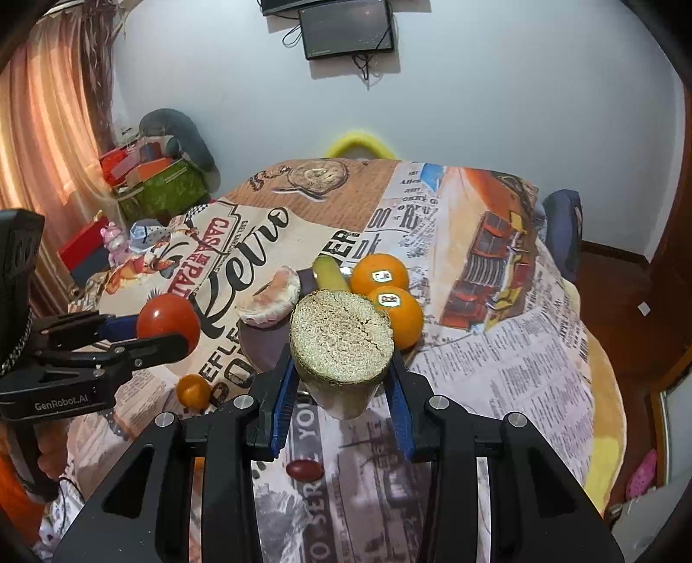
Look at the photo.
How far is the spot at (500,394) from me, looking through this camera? around 20.2 cm
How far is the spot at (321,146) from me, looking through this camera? around 121.0 cm
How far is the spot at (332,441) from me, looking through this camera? around 19.9 cm
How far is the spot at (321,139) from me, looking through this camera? around 118.5 cm
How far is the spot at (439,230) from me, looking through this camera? around 38.0 cm
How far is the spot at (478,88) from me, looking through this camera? around 80.0 cm
